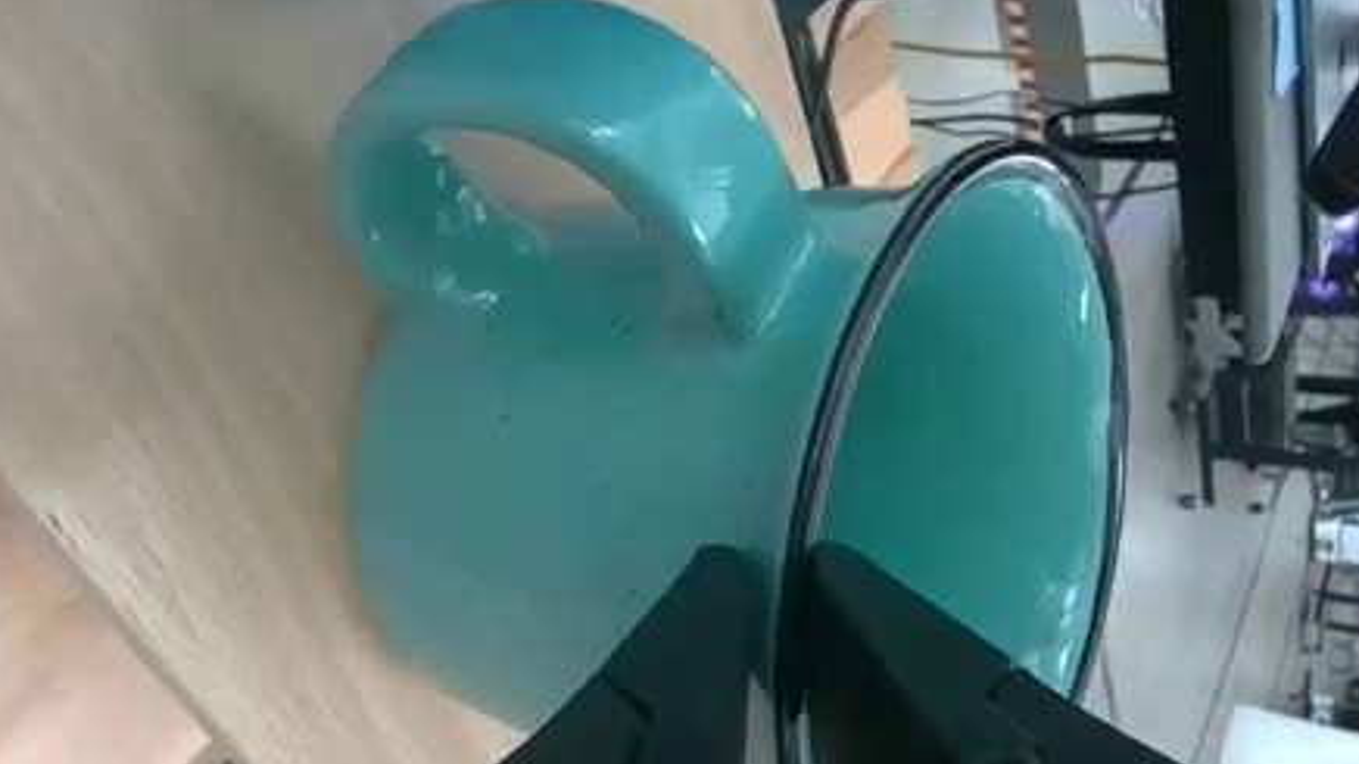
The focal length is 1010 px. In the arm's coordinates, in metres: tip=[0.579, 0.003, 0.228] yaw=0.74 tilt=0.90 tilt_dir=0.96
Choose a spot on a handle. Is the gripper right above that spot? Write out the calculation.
Handle: pixel (547, 70)
Going straight down, the gripper lands at: (577, 528)
Error right in the picture ≈ -0.006 m
Error up in the picture ≈ 0.054 m
Picture right, in the arm's axes = (cos(yaw), sin(yaw)) = (cos(0.74), sin(0.74)) = (0.738, 0.674)
Picture up, in the arm's axes = (-sin(yaw), cos(yaw)) = (-0.674, 0.738)
Move = error right × picture right + error up × picture up = -0.006 × (0.738, 0.674) + 0.054 × (-0.674, 0.738) = (-0.041, 0.036) m
Target = tip + move = (0.579, 0.003) + (-0.041, 0.036) = (0.538, 0.039) m
Length of the move = √((-0.041)² + 0.036²) = 0.055 m
Lined up (within 0.02 m)? 0.055 ≥ 0.02, so no
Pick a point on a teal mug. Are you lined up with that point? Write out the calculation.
Teal mug: pixel (774, 369)
Going straight down, the gripper lands at: (577, 528)
Error right in the picture ≈ 0.007 m
Error up in the picture ≈ 0.021 m
Picture right, in the arm's axes = (cos(yaw), sin(yaw)) = (cos(0.74), sin(0.74)) = (0.738, 0.674)
Picture up, in the arm's axes = (-sin(yaw), cos(yaw)) = (-0.674, 0.738)
Move = error right × picture right + error up × picture up = 0.007 × (0.738, 0.674) + 0.021 × (-0.674, 0.738) = (-0.009, 0.020) m
Target = tip + move = (0.579, 0.003) + (-0.009, 0.020) = (0.570, 0.023) m
Length of the move = √((-0.009)² + 0.020²) = 0.022 m
Lined up (within 0.02 m)? 0.022 ≥ 0.02, so no
